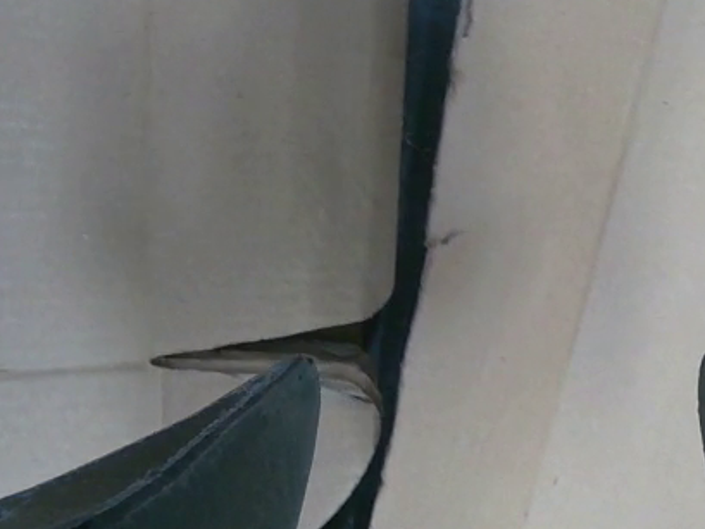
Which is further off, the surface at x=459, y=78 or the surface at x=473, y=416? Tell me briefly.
The surface at x=473, y=416 is deeper.
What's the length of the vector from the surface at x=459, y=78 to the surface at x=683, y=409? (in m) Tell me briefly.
About 0.132 metres apart.
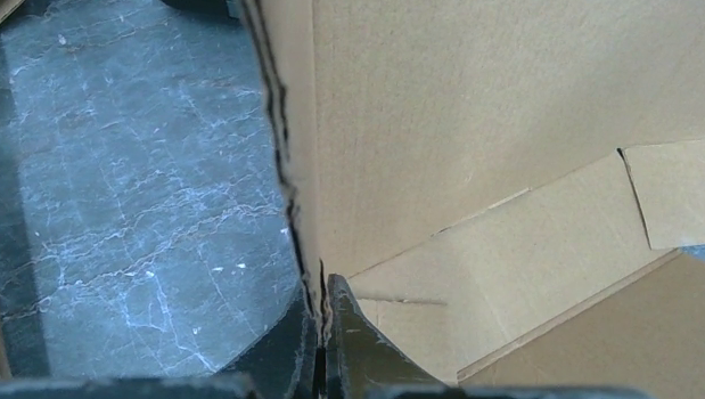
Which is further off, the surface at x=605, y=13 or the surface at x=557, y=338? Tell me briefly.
The surface at x=557, y=338 is deeper.
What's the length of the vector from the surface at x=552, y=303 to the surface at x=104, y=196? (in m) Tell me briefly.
About 0.217 metres apart.
